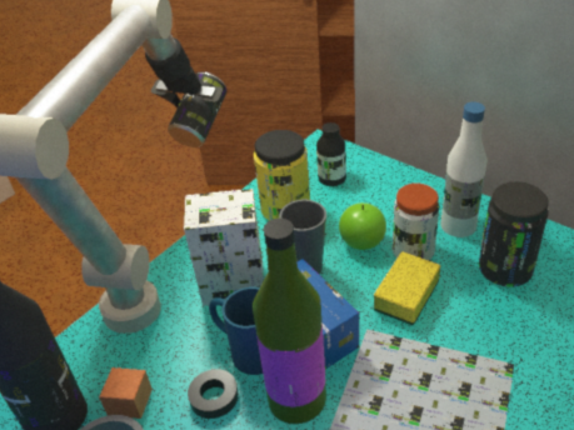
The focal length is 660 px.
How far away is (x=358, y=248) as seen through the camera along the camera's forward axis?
1.039 m

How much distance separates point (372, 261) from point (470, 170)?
21.1 cm

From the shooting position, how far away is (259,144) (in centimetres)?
106.2

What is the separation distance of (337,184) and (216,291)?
1.067 feet

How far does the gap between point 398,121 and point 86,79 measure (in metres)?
0.743

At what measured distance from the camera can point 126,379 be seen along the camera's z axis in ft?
2.830

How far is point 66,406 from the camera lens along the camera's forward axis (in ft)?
2.733

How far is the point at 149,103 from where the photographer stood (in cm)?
262.3

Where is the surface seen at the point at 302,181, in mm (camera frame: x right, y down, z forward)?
(25, -54, 1076)

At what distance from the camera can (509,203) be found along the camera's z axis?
2.968ft

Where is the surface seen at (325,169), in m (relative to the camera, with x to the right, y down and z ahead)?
(0.068, -0.080, 1.168)

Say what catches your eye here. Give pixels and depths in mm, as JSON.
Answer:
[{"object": "bottle", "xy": [332, 156], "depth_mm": 1147}]

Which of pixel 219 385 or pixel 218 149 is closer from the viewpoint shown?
pixel 219 385

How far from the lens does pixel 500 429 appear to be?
0.806 meters

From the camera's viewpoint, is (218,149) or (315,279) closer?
(315,279)

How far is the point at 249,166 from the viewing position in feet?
7.052

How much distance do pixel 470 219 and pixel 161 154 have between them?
59.84 inches
